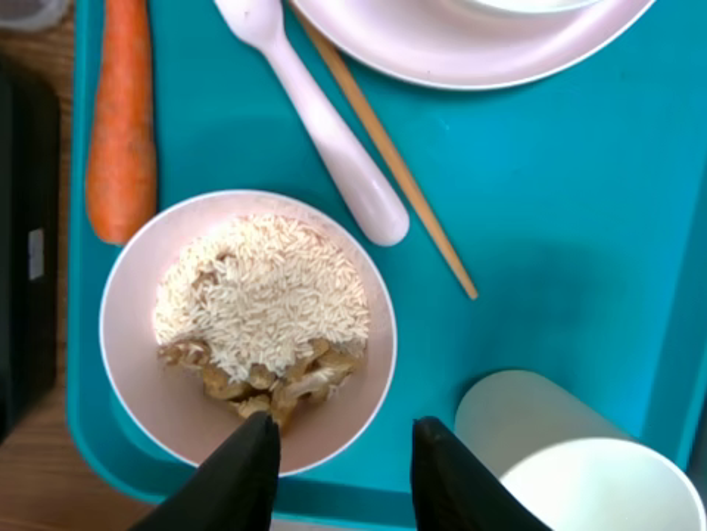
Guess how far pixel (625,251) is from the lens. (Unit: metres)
0.228 m

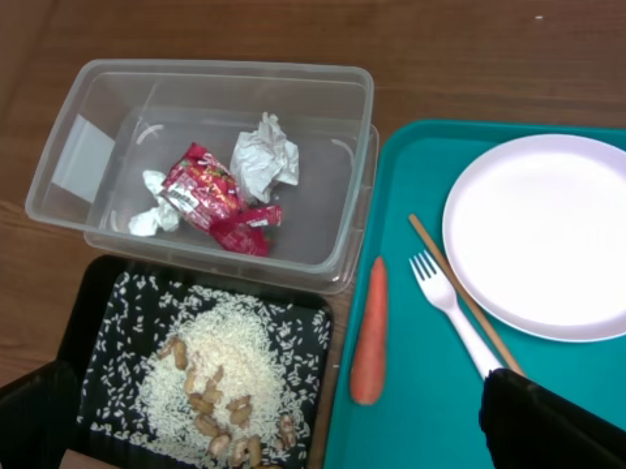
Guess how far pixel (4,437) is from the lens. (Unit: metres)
0.067 m

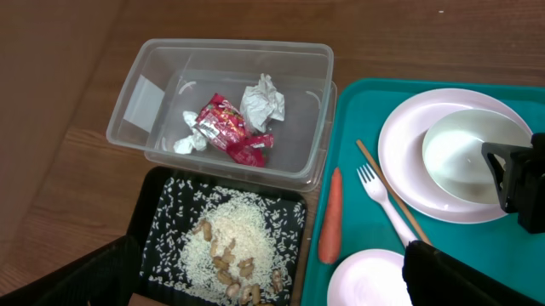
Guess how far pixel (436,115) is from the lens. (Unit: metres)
0.393 m

